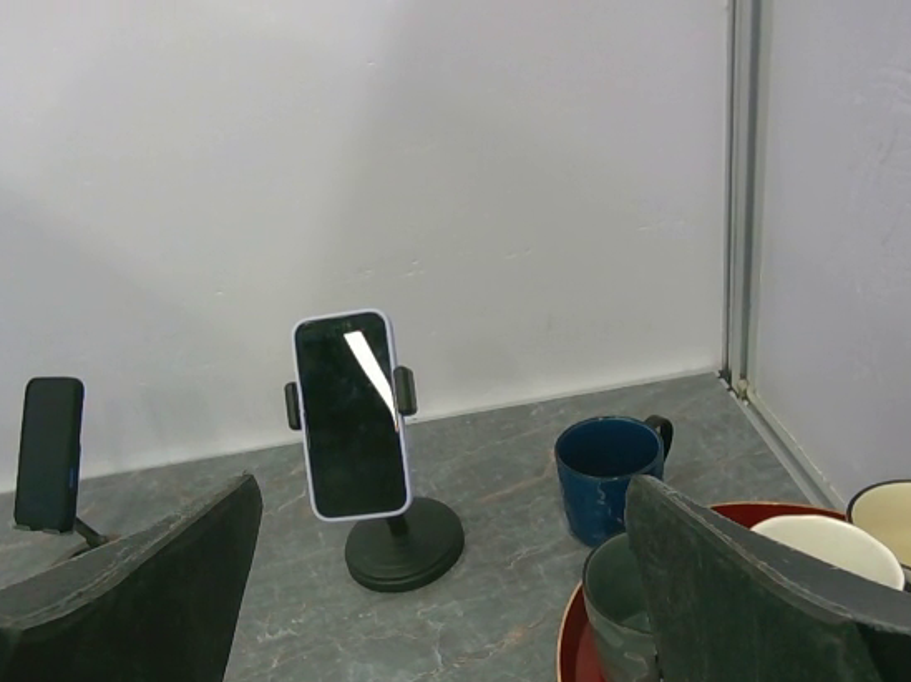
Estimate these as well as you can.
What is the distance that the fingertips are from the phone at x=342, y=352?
33.0 cm
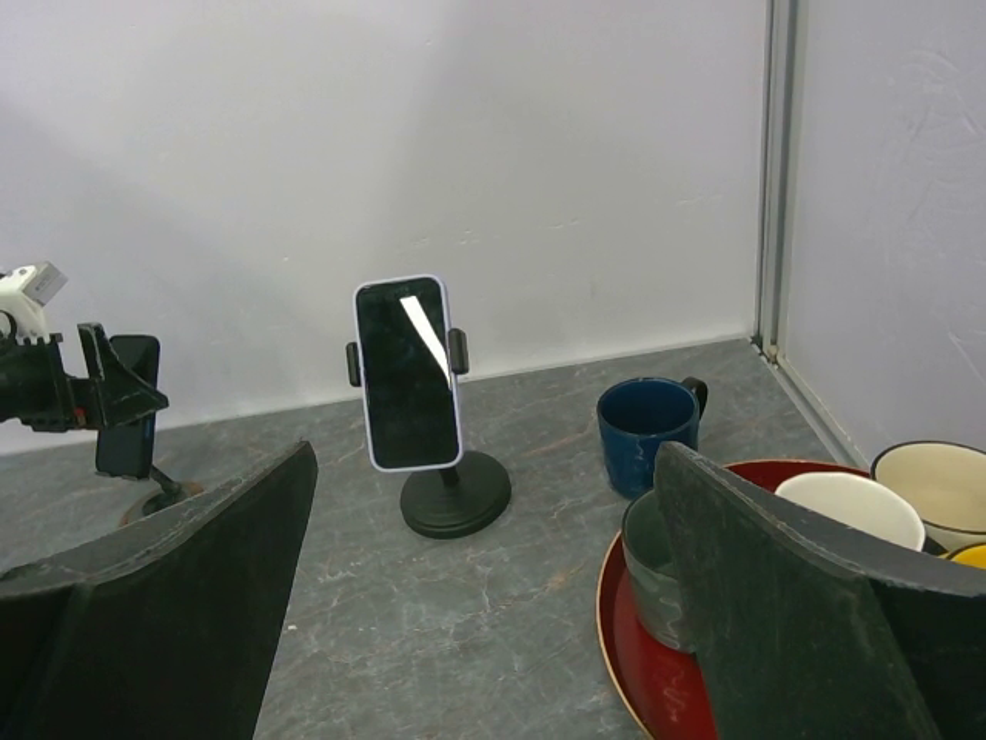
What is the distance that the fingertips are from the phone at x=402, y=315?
32.7 cm
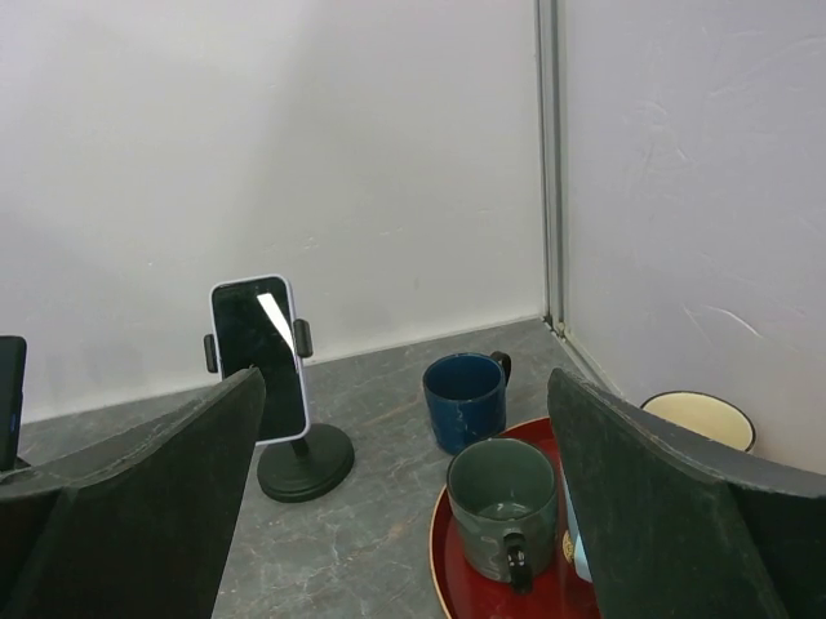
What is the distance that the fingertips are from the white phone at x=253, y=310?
33.3 cm
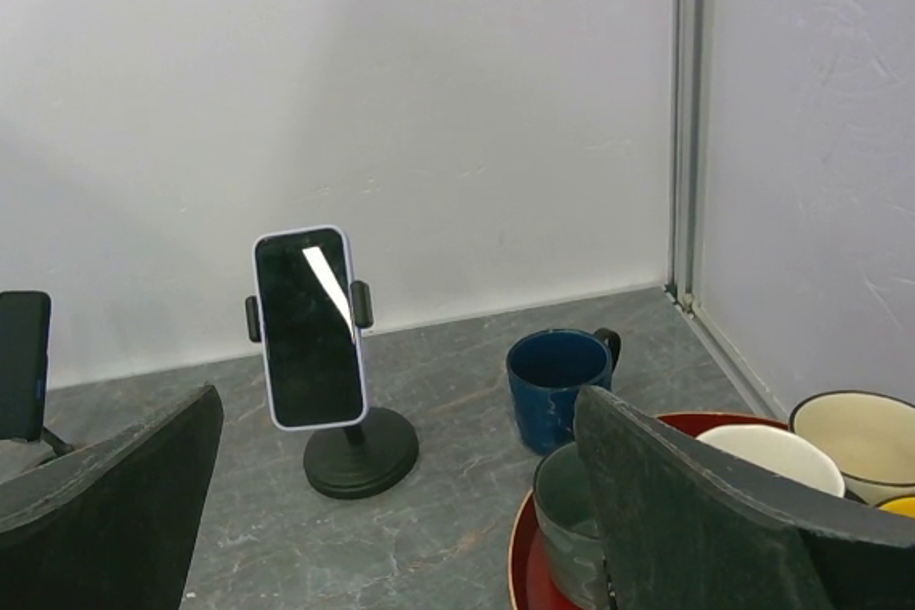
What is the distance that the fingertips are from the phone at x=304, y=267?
32.9 cm
